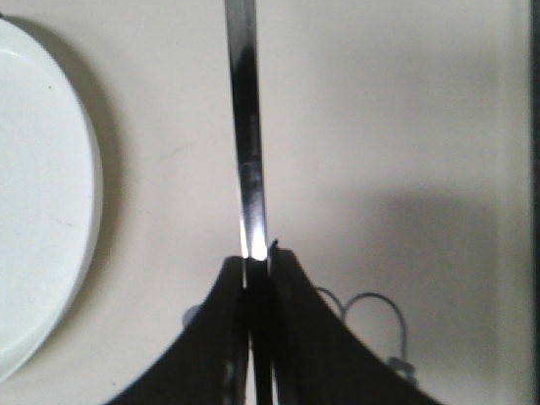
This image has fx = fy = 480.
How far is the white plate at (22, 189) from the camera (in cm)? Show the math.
Actual size ≈ 15.0 cm
Edges: (20, 29), (20, 365)
Size in the image = 365 − 29 = 336 px
Distance from the camera = focal length × actual size / size in the image = 480 × 15.0 / 336 = 21.4 cm
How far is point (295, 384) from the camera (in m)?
0.066
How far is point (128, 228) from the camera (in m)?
0.218
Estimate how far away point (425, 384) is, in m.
0.176
